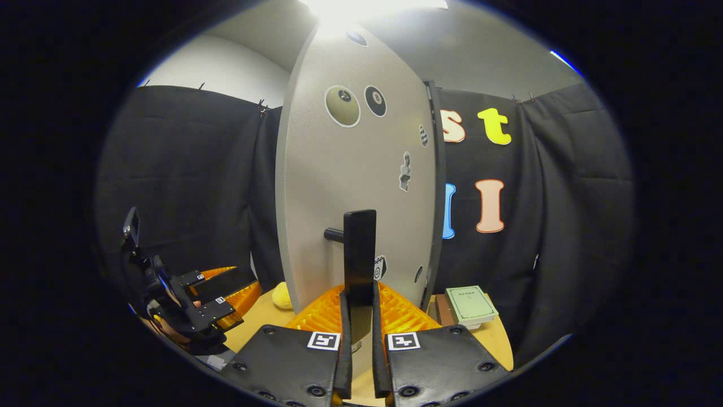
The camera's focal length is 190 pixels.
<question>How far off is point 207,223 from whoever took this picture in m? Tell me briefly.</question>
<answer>Point 207,223 lies at roughly 0.519 m from the camera.</answer>
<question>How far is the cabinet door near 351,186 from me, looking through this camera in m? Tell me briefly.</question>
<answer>The depth of the cabinet door near 351,186 is 0.159 m.</answer>
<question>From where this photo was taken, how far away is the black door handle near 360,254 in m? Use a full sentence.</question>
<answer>The estimated depth of the black door handle near 360,254 from the camera is 0.125 m.</answer>
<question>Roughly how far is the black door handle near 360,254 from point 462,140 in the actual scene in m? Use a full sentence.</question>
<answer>The segment joining the black door handle near 360,254 and point 462,140 has a length of 0.730 m.</answer>
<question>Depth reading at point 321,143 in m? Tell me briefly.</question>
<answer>Along the camera's viewing axis, point 321,143 is 0.132 m out.</answer>
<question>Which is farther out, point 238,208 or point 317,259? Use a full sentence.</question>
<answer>Given point 238,208 and point 317,259, the farther one from the lens is point 238,208.</answer>
